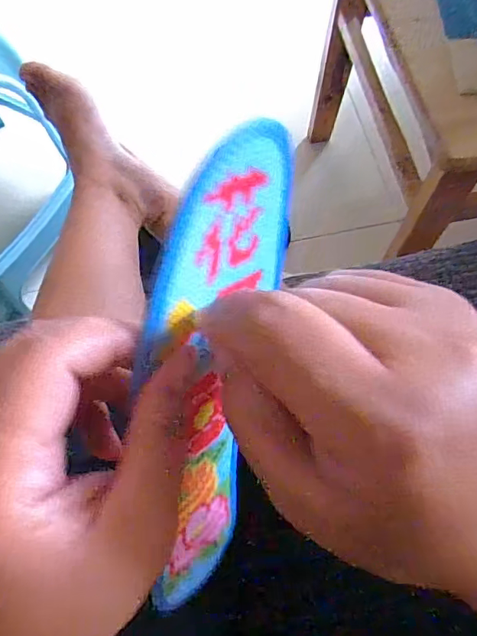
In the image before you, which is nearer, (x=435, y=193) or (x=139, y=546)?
(x=139, y=546)

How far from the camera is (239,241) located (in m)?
0.170

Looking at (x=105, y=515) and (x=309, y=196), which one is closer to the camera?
(x=105, y=515)

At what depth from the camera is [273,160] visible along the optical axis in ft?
0.538

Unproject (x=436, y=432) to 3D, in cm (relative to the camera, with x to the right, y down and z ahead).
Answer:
(4.4, 2.6, 11.2)

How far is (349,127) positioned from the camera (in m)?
0.996

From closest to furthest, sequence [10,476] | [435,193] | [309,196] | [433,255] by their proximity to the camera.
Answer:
[10,476], [433,255], [435,193], [309,196]

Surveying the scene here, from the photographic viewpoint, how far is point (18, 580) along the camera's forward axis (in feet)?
0.445

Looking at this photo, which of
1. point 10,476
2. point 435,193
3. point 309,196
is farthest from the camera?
point 309,196

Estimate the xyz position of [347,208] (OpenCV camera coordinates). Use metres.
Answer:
(0.229, -0.231, 1.055)

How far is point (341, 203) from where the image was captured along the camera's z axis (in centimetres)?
106.1

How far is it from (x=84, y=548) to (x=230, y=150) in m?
0.120

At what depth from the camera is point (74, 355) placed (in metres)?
0.138

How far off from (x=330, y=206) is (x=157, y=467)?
99.5cm

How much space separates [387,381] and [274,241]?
9.2 cm

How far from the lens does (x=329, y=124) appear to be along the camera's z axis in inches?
40.23

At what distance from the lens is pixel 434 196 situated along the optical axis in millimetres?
599

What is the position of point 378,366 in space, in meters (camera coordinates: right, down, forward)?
(0.033, 0.011, 0.117)

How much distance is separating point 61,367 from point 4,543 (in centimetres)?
4.8

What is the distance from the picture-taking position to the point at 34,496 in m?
0.132

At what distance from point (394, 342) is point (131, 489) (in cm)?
8.9

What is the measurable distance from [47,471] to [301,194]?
1050 millimetres

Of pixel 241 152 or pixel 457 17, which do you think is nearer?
pixel 241 152
